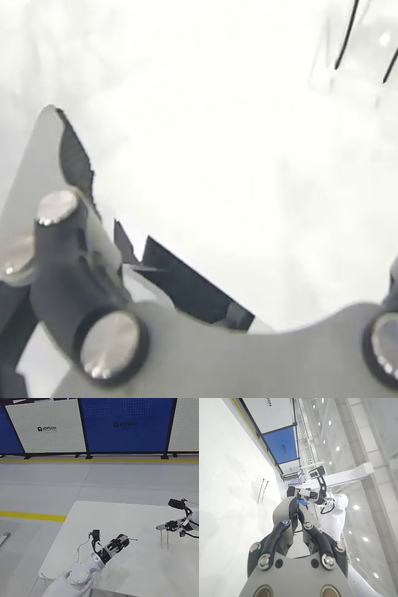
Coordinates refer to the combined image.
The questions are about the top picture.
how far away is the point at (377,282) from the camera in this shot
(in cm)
The camera is 27.8 centimeters from the point at (377,282).
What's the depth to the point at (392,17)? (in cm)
I'd say 18.4 centimeters.
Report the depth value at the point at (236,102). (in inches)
The point at (236,102) sits about 10.9 inches away.
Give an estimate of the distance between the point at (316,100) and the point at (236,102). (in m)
Somewhere around 0.064 meters.
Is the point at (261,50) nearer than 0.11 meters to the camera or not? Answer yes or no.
No.
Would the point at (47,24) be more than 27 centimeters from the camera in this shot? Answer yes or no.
Yes.
